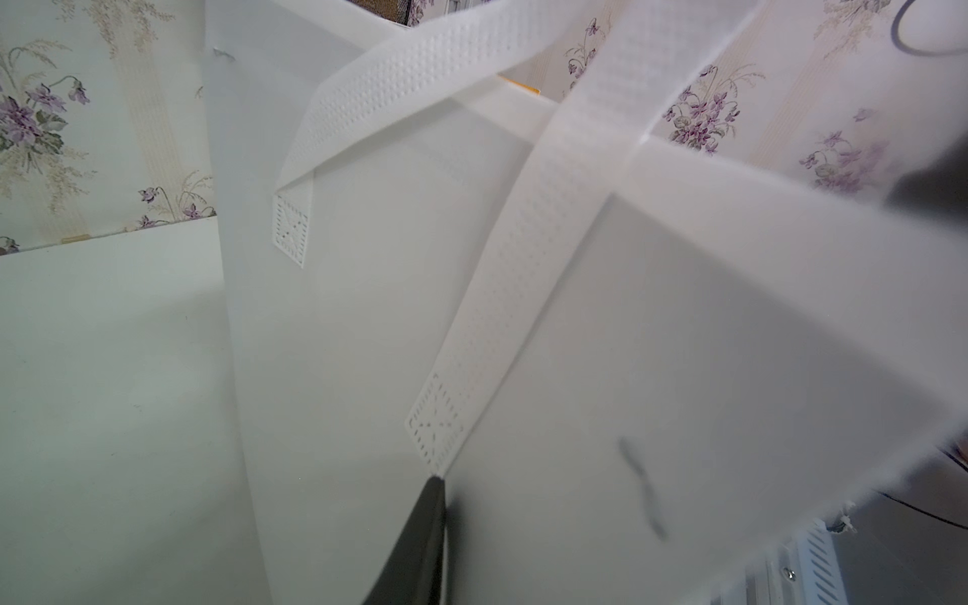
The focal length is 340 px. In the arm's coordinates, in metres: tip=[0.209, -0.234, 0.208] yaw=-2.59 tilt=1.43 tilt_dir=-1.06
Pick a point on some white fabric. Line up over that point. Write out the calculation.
White fabric: pixel (526, 236)
Going straight down, the gripper lands at: (478, 490)
Gap right in the picture ≈ -0.008 m (as if seen from straight overhead; perspective puts the point's pixel right of the landing spot)
Gap up in the picture ≈ 0.017 m
Picture right, in the arm's axes = (cos(yaw), sin(yaw)) = (cos(-2.59), sin(-2.59)) = (-0.852, -0.524)
Picture up, in the arm's axes = (-sin(yaw), cos(yaw)) = (0.524, -0.852)
Move = gap right × picture right + gap up × picture up = -0.008 × (-0.852, -0.524) + 0.017 × (0.524, -0.852) = (0.016, -0.010) m
New position = tip + move = (0.209, -0.234) + (0.016, -0.010) = (0.225, -0.244) m
Distance to move = √(0.016² + (-0.010)²) = 0.019 m
Lined up before the move (within 0.02 m)? 0.019 < 0.02, so yes
